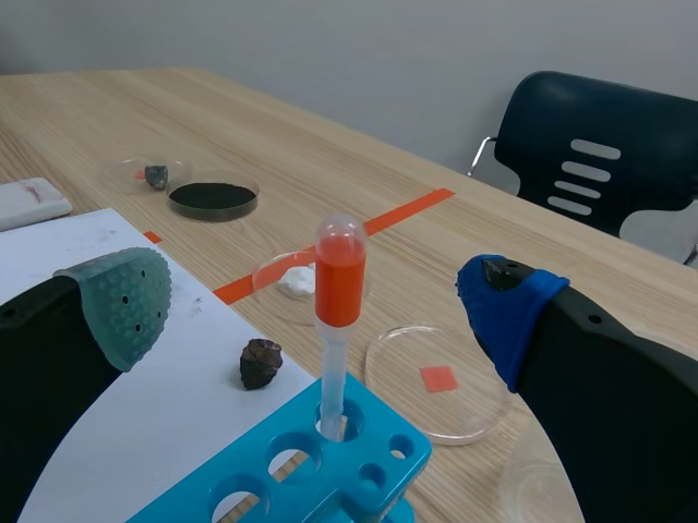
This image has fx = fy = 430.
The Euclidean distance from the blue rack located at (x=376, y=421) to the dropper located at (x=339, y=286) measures 8 centimetres.
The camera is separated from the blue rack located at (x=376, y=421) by 16 centimetres.
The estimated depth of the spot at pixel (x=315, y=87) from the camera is 115 centimetres.
